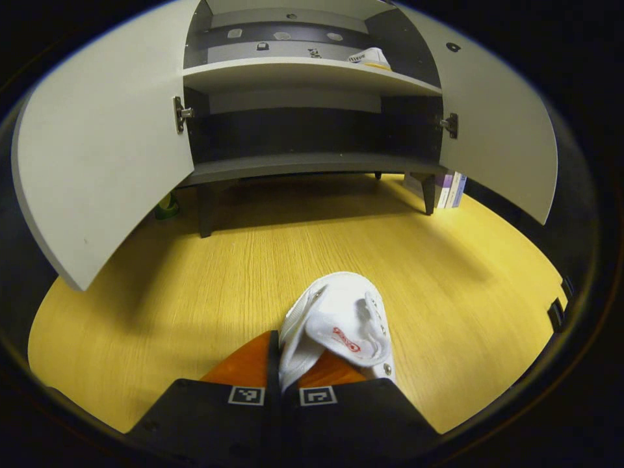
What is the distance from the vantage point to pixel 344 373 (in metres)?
0.084

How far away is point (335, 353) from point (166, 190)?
0.774 ft

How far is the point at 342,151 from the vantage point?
382 mm

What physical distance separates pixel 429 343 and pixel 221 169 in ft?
1.219

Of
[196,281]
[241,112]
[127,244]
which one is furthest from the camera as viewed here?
[241,112]

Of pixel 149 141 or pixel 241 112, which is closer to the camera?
pixel 149 141

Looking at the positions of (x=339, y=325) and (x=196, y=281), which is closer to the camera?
(x=339, y=325)

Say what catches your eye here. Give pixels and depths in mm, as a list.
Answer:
- wooden floor [257, 259]: 296 mm
- white canvas shoe [342, 321]: 141 mm
- shoe cabinet [308, 158]: 313 mm

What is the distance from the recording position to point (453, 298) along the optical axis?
23.0cm

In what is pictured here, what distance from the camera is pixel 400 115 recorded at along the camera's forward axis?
1.382 ft

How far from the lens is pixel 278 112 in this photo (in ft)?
1.526

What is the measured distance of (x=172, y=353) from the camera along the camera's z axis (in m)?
0.150

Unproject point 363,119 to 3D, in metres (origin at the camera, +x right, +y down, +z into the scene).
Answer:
(0.163, -0.376, 0.514)

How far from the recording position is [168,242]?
32.3cm

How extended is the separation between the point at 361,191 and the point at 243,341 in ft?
1.558

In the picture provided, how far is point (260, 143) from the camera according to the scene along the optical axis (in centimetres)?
50.8

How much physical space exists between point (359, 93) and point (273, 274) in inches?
23.15

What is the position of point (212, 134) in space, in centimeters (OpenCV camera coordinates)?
(-25.8, -31.1, 45.8)
